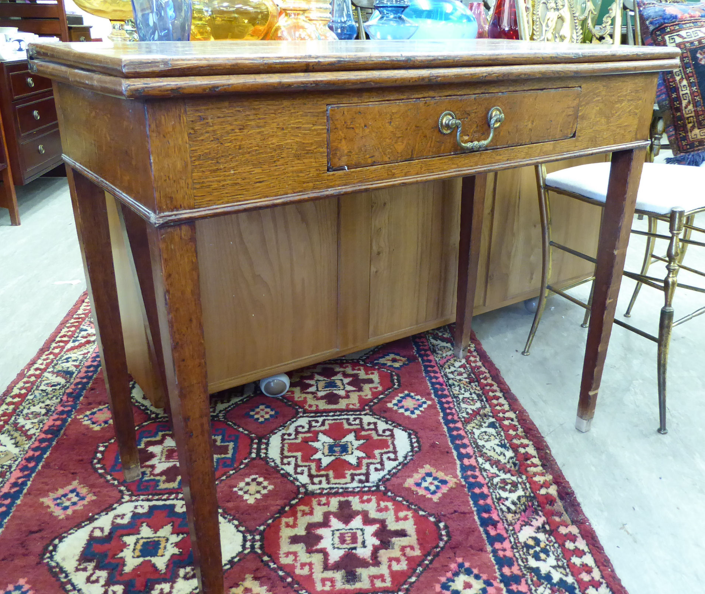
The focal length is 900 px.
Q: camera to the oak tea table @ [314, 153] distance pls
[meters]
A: 1.27 m
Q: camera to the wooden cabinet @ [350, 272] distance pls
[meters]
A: 1.99 m
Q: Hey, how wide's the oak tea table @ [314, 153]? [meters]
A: 0.90 m
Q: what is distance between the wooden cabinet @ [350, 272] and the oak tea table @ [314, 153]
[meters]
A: 0.74 m
